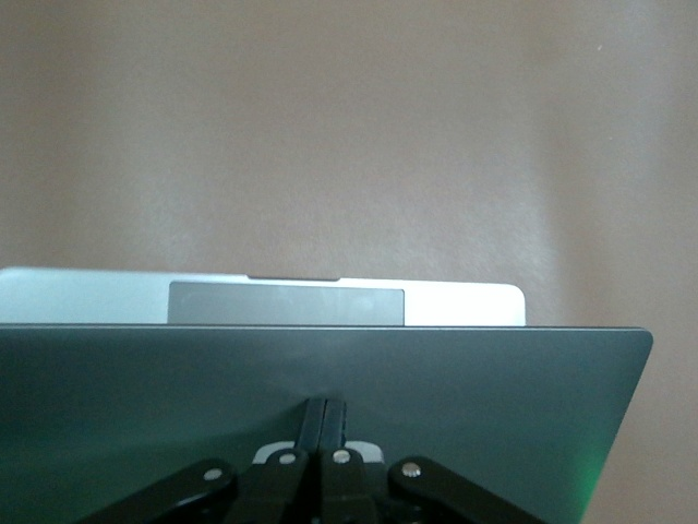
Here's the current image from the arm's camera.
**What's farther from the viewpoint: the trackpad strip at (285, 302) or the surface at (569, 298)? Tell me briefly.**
the surface at (569, 298)

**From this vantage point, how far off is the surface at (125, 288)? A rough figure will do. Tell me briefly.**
22 cm or so.

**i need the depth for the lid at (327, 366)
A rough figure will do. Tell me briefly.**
Somewhere near 15 cm.

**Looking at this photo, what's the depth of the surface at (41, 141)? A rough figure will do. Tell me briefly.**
Roughly 23 cm.

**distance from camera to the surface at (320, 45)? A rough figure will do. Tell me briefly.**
About 27 cm from the camera.

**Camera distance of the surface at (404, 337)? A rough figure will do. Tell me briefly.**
Approximately 15 cm.

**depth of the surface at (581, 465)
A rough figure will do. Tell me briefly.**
17 cm from the camera.

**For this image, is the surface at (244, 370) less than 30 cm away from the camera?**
yes

